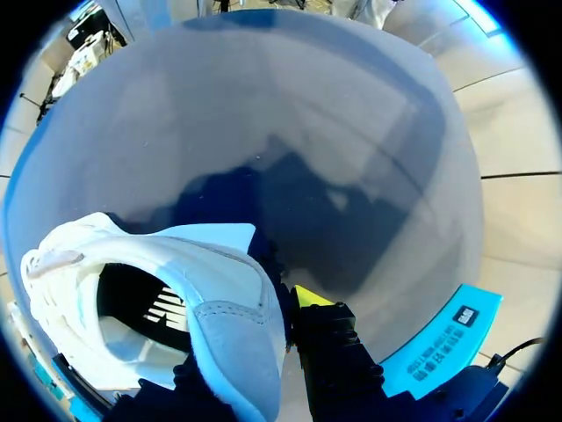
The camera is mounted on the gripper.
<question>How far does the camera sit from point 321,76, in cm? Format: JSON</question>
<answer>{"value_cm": 17.8}</answer>
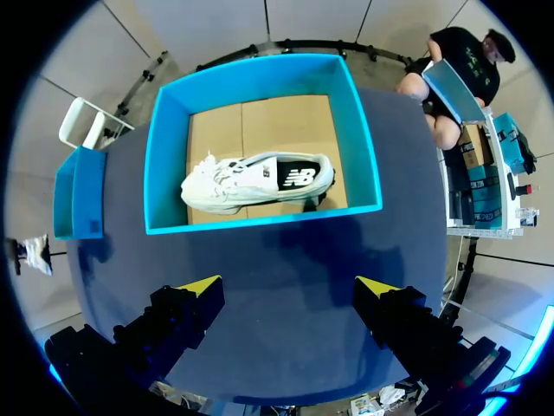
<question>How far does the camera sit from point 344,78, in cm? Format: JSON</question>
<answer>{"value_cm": 25.6}</answer>
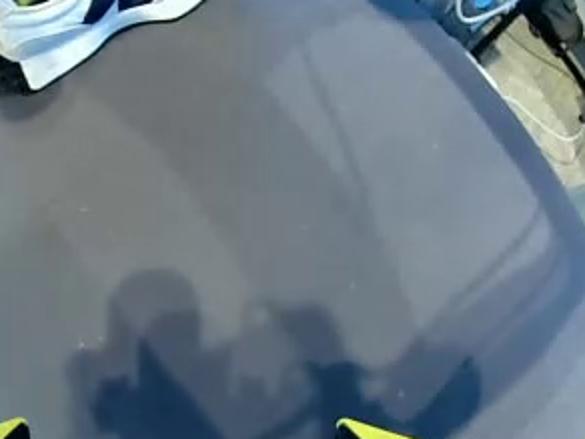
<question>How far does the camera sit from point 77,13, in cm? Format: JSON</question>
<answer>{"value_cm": 29.4}</answer>
